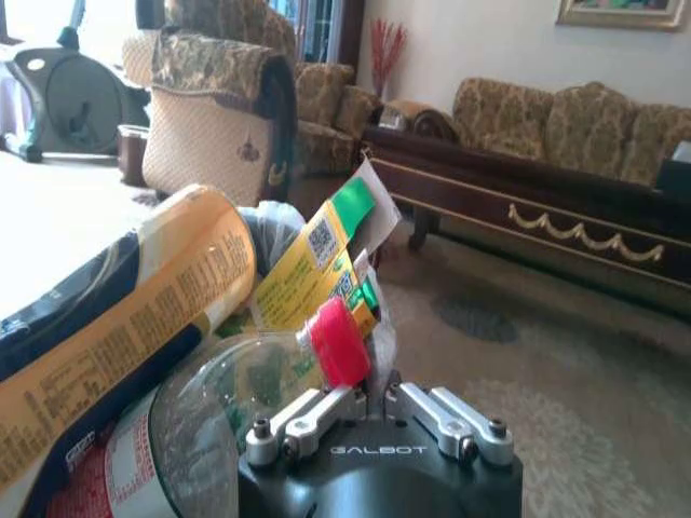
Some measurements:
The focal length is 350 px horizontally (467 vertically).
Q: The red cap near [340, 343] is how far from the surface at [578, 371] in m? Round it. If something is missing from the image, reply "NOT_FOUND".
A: The distance is about 1.4 meters.
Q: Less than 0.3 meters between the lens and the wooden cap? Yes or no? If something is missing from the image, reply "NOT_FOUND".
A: NOT_FOUND
